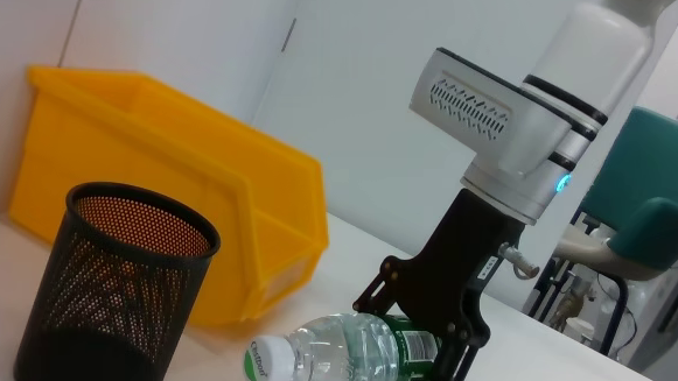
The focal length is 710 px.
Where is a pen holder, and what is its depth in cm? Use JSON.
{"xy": [113, 303], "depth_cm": 35.0}
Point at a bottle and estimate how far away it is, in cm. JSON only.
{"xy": [341, 360], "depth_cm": 44.3}
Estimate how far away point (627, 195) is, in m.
1.699
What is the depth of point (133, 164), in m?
0.481
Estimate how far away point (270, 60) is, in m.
0.884
